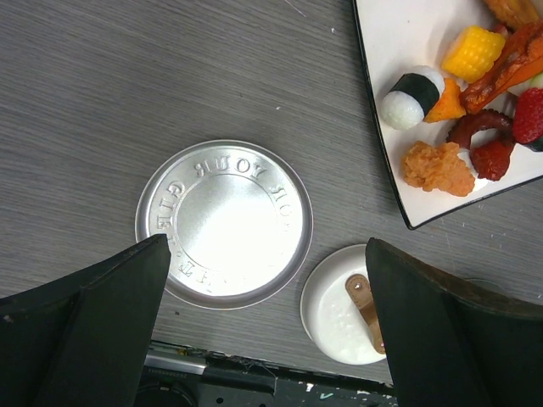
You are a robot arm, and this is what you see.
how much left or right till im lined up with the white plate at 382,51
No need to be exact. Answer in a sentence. With respect to the gripper tips, the lateral displacement of the white plate at 382,51 is 9 cm to the right.
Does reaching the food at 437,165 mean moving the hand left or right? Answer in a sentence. In this image, the food at 437,165 sits on the gripper's right.
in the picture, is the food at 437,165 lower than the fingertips No.
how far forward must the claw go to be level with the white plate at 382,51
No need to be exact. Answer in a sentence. The approach depth from the fingertips to the white plate at 382,51 is about 17 cm.
